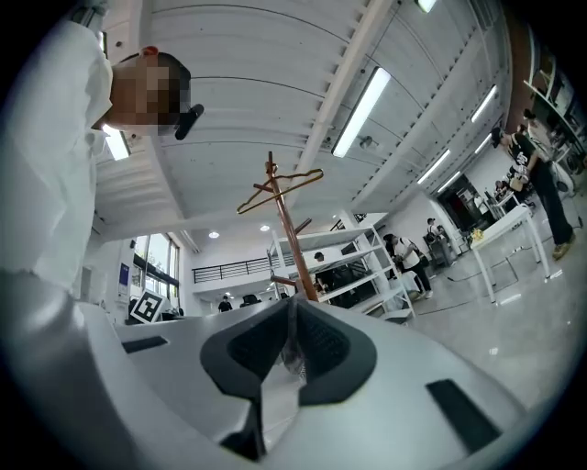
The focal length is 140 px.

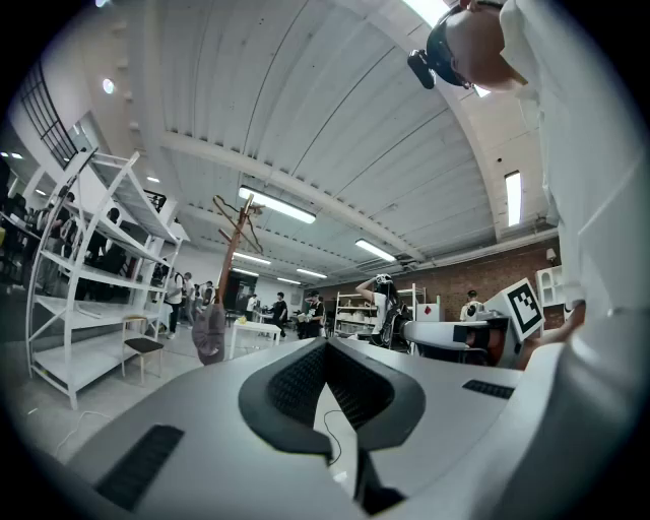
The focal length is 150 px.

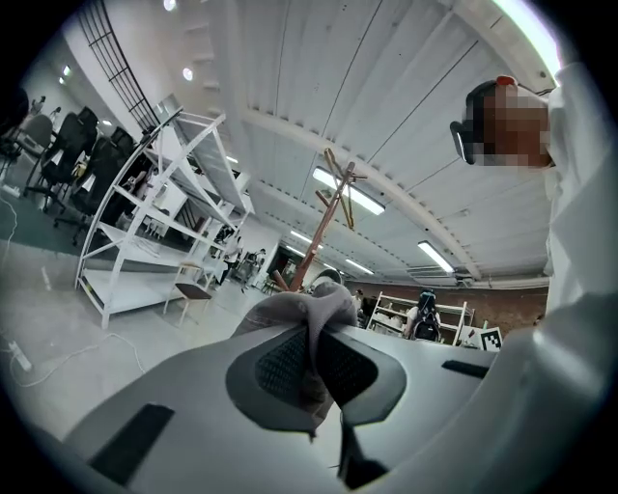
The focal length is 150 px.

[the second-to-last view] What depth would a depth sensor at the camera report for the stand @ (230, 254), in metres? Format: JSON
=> {"answer_m": 0.68}
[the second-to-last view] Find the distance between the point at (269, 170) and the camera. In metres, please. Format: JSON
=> {"answer_m": 1.89}
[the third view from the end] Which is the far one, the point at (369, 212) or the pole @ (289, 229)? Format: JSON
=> {"answer": "point at (369, 212)"}
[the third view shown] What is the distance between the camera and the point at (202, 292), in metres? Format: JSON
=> {"answer_m": 1.60}
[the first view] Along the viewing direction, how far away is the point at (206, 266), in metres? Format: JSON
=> {"answer_m": 6.96}
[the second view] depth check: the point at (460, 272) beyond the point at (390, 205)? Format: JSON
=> {"answer": true}
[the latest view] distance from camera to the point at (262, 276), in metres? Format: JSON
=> {"answer_m": 5.68}
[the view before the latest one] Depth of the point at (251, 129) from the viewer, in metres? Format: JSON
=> {"answer_m": 1.38}
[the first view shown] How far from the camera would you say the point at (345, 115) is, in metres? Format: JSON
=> {"answer_m": 1.55}
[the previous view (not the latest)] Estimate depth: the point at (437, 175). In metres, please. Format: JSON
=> {"answer_m": 1.65}
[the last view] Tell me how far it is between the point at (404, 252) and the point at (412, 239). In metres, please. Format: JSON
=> {"answer_m": 0.77}
